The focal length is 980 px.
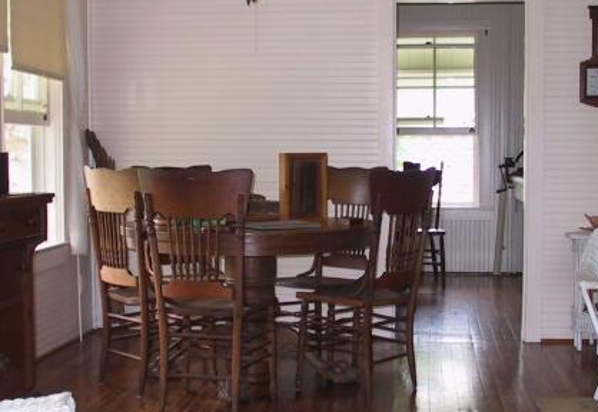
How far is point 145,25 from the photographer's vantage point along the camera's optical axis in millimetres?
6582

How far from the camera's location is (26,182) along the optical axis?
576 centimetres

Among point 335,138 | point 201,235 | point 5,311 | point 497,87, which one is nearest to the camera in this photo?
point 5,311

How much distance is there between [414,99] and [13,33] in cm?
509

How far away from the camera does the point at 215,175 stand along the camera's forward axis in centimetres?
425

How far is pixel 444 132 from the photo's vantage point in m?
9.57

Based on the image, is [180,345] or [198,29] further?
[198,29]

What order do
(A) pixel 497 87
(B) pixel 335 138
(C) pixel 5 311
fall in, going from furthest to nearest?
(A) pixel 497 87 > (B) pixel 335 138 > (C) pixel 5 311

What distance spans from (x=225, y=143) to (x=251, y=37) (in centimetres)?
72

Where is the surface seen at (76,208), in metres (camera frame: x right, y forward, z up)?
(-1.39, 6.17, -0.01)

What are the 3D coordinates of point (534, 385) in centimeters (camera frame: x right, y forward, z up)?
(121, 501, -92)

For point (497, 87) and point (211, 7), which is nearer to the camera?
point (211, 7)

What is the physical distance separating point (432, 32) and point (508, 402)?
18.0ft

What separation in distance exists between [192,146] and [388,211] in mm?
2346

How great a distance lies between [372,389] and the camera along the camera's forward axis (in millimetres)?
4833

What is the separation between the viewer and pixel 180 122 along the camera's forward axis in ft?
21.7

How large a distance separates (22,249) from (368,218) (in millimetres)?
2280

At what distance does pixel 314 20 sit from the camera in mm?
6462

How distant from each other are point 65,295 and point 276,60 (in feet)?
6.69

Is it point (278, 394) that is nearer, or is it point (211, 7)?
point (278, 394)

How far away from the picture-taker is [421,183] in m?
4.77

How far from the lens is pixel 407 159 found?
9643 mm

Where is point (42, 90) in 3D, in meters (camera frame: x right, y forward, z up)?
(-1.56, 5.99, 0.70)
